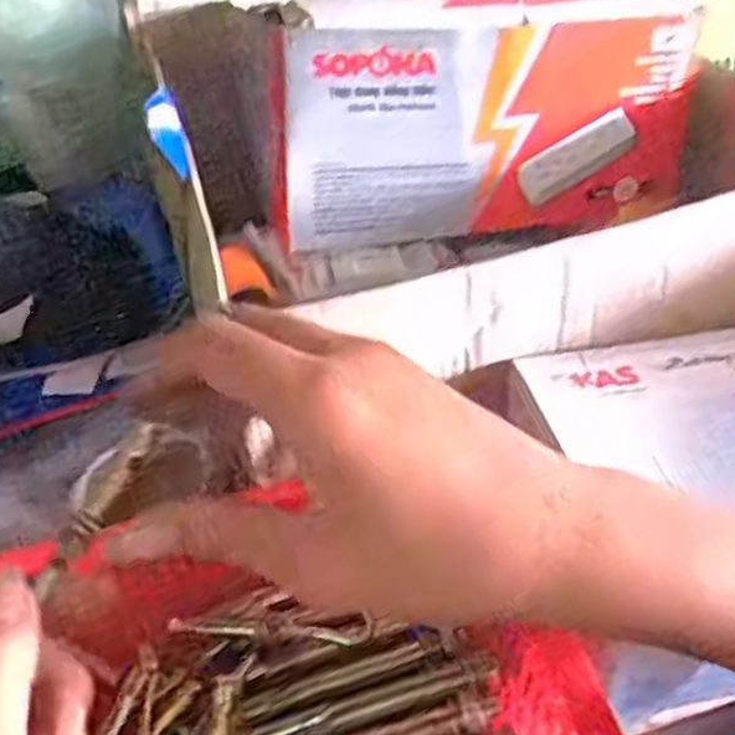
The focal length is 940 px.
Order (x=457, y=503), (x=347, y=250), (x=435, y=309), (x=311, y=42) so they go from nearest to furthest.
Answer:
(x=457, y=503) < (x=435, y=309) < (x=311, y=42) < (x=347, y=250)

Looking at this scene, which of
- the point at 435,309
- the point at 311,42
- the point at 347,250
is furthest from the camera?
the point at 347,250

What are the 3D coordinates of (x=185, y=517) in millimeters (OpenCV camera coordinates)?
(-60, 50, 313)

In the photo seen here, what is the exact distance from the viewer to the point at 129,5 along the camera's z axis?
58.3 centimetres

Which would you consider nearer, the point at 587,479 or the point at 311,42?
the point at 587,479

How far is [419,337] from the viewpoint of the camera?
46.4cm

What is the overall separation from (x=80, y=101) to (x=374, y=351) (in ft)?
1.23

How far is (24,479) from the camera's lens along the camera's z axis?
48.2cm

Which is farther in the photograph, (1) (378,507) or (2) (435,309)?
(2) (435,309)

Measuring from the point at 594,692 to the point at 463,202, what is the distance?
0.29 m

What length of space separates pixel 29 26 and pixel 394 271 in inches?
10.56

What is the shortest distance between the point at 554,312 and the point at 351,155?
0.496 ft

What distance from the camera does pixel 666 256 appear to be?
47.3 centimetres

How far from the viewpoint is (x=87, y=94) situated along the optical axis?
58.8 cm

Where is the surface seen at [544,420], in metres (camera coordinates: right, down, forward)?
(0.082, 0.024, 0.439)

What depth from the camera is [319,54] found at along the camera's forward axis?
0.50 metres

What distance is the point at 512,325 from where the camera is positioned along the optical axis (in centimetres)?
46.2

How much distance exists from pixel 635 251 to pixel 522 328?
0.07 metres

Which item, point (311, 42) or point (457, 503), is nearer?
point (457, 503)

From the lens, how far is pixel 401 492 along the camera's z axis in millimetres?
293

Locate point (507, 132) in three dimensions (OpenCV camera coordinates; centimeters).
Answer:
(8.0, -13.4, 53.4)

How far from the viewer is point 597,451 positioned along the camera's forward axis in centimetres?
42.8
